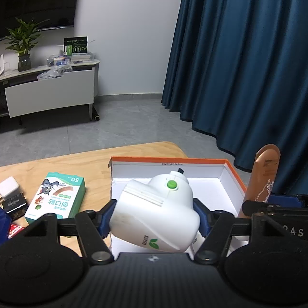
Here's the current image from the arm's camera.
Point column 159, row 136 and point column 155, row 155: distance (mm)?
769

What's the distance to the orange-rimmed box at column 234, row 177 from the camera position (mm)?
274

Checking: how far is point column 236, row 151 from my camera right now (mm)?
1022

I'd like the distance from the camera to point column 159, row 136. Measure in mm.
1118

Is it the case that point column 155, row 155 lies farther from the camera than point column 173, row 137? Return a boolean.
False

